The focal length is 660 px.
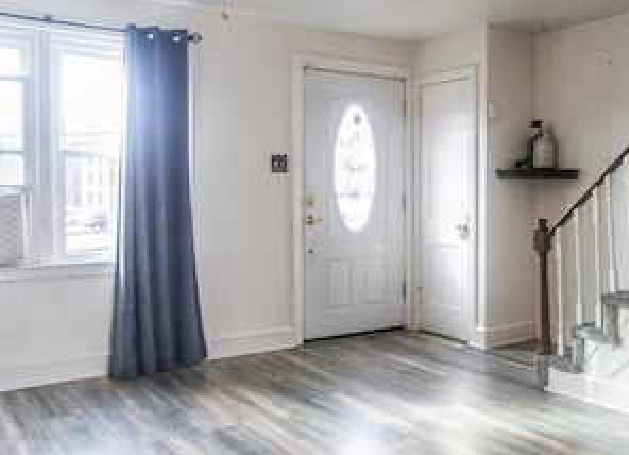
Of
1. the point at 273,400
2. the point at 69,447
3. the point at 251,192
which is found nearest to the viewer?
the point at 69,447

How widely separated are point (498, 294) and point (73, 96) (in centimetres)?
354

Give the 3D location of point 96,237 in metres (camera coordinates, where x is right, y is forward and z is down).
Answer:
(-1.51, 4.82, 0.06)

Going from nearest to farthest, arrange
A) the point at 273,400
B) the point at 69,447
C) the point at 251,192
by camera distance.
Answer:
the point at 69,447 → the point at 273,400 → the point at 251,192

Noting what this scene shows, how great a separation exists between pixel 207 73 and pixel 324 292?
6.67 feet

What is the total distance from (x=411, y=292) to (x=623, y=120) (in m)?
2.35

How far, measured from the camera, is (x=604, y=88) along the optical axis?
5024 mm

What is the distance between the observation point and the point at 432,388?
14.1ft

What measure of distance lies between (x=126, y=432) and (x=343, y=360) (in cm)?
185

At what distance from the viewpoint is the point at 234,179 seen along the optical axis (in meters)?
5.22

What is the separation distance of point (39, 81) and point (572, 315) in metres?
4.30

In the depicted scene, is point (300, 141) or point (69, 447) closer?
point (69, 447)

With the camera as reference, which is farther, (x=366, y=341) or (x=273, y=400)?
(x=366, y=341)

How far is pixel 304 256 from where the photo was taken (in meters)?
5.53

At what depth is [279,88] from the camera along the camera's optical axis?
5352mm

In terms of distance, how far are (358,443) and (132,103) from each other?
2.77m

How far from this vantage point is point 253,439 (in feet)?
11.6

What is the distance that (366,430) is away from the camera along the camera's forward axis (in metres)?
3.59

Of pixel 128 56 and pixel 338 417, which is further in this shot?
pixel 128 56

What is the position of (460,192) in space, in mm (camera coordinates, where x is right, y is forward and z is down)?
(1252, 5505, -300)

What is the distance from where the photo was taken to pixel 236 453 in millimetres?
3344

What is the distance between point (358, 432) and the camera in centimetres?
357

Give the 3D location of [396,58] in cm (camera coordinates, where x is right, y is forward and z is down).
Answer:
(75, 584, -152)
